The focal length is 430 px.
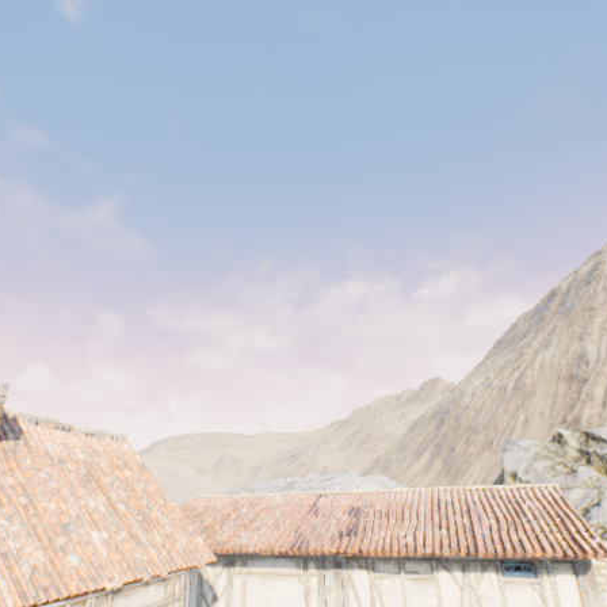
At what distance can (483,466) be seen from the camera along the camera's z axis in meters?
45.4

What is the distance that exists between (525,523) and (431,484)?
4315cm

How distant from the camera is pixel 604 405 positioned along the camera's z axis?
40751 mm

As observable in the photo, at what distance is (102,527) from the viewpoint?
7.60 metres

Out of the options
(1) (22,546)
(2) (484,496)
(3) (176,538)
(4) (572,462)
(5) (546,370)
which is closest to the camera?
(1) (22,546)

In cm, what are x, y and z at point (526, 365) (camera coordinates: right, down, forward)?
(3000, 869, 6068)

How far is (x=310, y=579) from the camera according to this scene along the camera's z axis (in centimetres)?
1108

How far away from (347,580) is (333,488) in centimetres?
1545

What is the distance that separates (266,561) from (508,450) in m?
16.3

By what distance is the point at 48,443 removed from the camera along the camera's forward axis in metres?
8.70

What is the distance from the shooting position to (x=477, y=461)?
46876 millimetres

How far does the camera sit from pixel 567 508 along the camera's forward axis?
11.3 metres

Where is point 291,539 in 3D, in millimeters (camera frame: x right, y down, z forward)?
(-345, 6373, 11282)

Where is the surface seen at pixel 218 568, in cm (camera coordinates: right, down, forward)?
(-245, 760, 1184)

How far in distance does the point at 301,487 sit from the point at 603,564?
17.4 metres

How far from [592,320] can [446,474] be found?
2783cm

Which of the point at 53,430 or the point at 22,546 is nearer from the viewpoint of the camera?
the point at 22,546

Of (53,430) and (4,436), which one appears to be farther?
(53,430)

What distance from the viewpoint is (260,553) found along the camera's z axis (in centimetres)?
1086

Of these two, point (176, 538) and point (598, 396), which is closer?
point (176, 538)

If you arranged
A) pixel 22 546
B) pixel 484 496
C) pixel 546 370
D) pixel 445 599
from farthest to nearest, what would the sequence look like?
pixel 546 370 > pixel 484 496 > pixel 445 599 > pixel 22 546

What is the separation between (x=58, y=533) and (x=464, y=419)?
59590mm

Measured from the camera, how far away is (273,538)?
1143 cm
